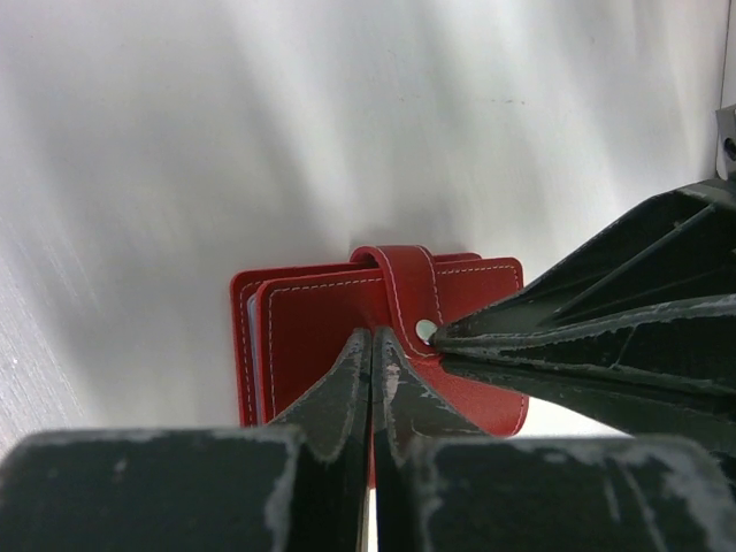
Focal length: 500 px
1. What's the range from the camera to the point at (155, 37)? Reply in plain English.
It's 14.1 centimetres away.
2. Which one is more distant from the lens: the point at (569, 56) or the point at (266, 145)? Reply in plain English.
The point at (569, 56).
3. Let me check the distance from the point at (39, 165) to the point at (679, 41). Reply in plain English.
Around 34.5 centimetres.
